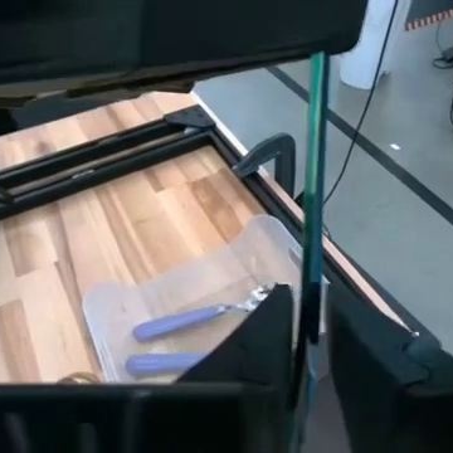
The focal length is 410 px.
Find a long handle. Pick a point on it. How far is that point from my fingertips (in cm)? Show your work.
Where the fingertips would meet: pixel (314, 297), depth ≈ 10.9 cm
Long handle: pixel (156, 327), depth ≈ 40.9 cm
Ahead = object depth - fingertip depth = 40.9 - 10.9 = 30.0 cm
Right of the fingertips ≈ -12.9 cm
Down from the fingertips ≈ 8.1 cm
Distance = √(ahead² + right² + down²) = √(30.0² + (-12.9)² + 8.1²) = 33.6 cm
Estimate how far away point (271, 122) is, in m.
2.071
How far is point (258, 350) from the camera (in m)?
0.068
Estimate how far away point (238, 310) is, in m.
0.434
